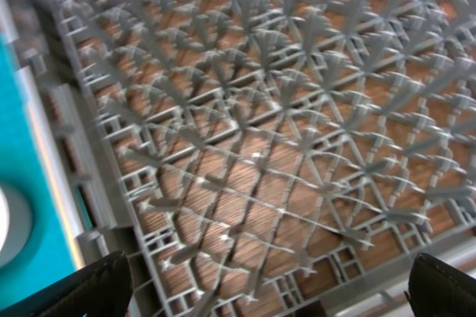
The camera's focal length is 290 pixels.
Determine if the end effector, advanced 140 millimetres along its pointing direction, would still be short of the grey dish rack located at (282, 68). Yes.
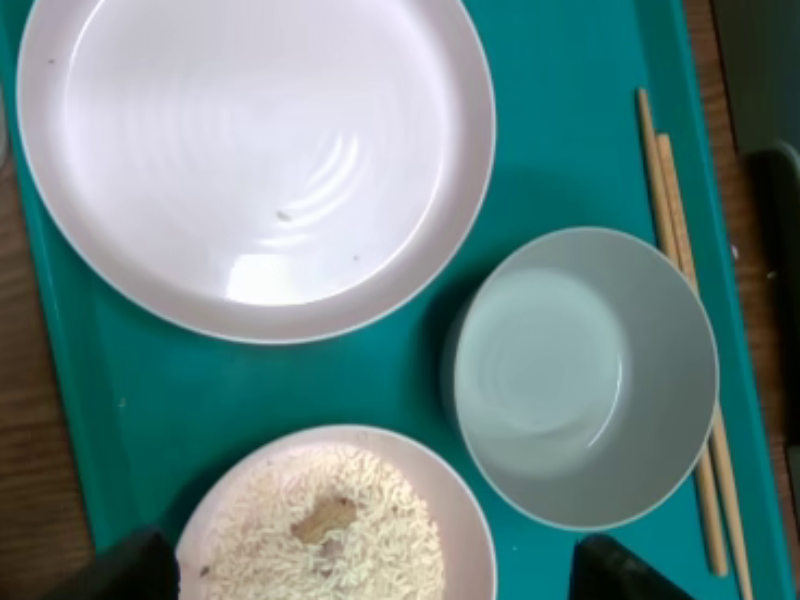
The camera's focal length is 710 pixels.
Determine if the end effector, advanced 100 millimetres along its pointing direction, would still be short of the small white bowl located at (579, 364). Yes.
